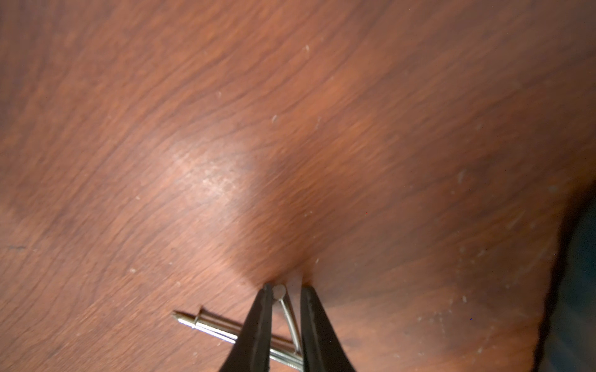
Looking through the camera, the surface at <106, 46> is about 66 mm away.
The distance from the camera to the surface at <49, 265> is 105 mm.
Looking through the camera, the surface at <465, 153> is about 73 mm away.
Between the surface at <88, 202> and the surface at <310, 18>, the more distant from the lens is the surface at <88, 202>.
